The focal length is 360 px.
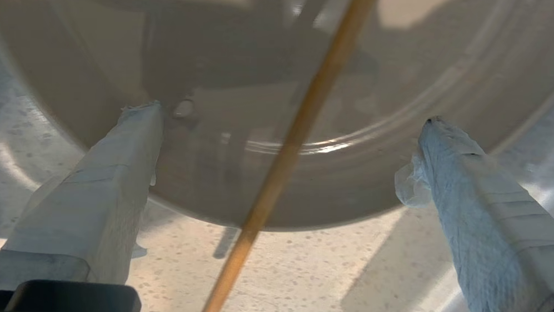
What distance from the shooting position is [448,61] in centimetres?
15.7

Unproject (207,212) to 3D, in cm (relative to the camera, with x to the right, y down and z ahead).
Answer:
(-2.7, 2.2, 14.0)

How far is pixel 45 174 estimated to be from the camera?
147 mm

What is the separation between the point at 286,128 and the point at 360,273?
128 millimetres

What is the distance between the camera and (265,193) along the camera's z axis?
156 millimetres

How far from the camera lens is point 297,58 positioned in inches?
5.68

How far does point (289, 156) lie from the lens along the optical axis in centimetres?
16.0

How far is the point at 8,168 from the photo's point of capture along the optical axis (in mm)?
141

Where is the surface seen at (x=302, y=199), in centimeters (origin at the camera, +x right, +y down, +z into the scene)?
(1.1, 1.9, 15.9)

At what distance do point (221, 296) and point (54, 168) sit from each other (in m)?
0.122

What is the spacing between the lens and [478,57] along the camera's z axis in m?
0.154

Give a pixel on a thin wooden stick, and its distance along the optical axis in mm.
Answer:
(301, 113), 155 mm

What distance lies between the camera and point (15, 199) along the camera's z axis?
15.0 cm

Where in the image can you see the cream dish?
(211, 52)

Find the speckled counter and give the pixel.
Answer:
[323, 264]

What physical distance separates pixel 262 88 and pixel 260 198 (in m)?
0.047
